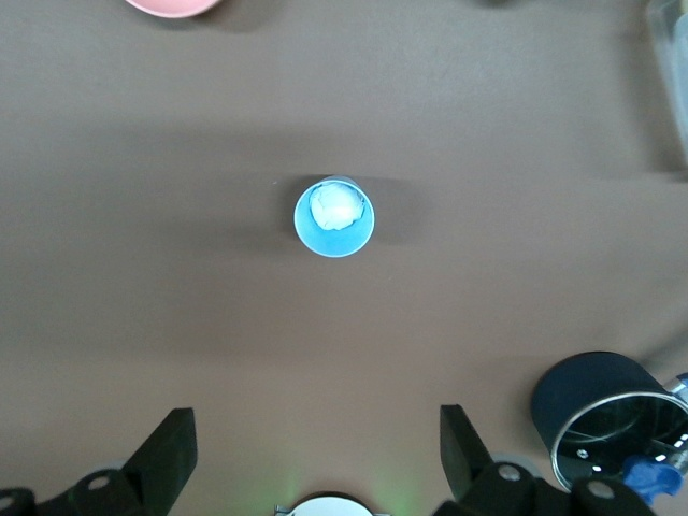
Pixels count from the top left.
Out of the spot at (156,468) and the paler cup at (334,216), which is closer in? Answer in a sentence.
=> In the comparison between the spot at (156,468) and the paler cup at (334,216), the closer to the camera is the spot at (156,468).
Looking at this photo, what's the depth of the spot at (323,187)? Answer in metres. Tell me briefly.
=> The depth of the spot at (323,187) is 0.446 metres.
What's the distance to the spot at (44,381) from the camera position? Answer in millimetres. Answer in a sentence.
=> From the viewpoint of this photo, the spot at (44,381) is 580 millimetres away.
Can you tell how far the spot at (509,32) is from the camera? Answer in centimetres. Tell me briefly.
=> The spot at (509,32) sits 40.1 centimetres from the camera.
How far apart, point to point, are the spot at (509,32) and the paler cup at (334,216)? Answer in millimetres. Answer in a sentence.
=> As the crow flies, the spot at (509,32) to the paler cup at (334,216) is 250 millimetres.
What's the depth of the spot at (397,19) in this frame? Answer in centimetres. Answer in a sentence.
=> In this image, the depth of the spot at (397,19) is roughly 40.0 centimetres.
